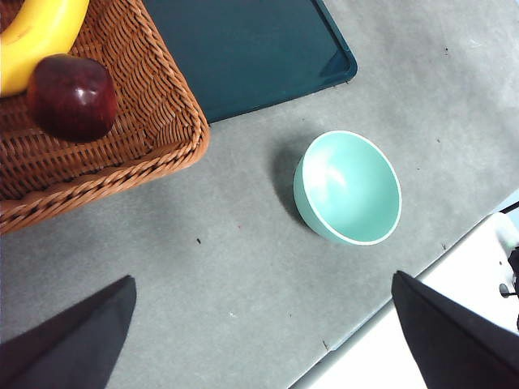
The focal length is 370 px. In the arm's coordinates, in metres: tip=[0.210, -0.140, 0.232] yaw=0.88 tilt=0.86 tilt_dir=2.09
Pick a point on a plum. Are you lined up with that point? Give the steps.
Plum: at (73, 98)
Spot straight below the gripper: (168, 332)
Offset right in the image ≈ -0.093 m
Offset up in the image ≈ 0.147 m
Image right, in the arm's axes = (cos(yaw), sin(yaw)) = (cos(0.88), sin(0.88)) = (0.637, 0.771)
Image up, in the arm's axes = (-sin(yaw), cos(yaw)) = (-0.771, 0.637)
Move = offset right × image right + offset up × image up = -0.093 × (0.637, 0.771) + 0.147 × (-0.771, 0.637) = (-0.173, 0.022) m
New position = tip + move = (0.210, -0.140) + (-0.173, 0.022) = (0.037, -0.118) m
Distance to move = √((-0.173)² + 0.022²) = 0.174 m
Lined up (within 0.02 m)? 0.174 ≥ 0.02, so no
